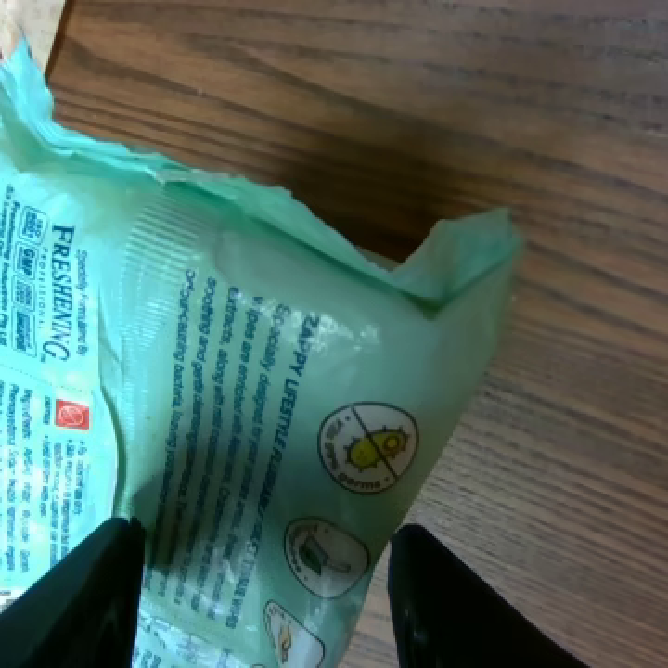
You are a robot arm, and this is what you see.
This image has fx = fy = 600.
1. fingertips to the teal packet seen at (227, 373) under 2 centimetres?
no
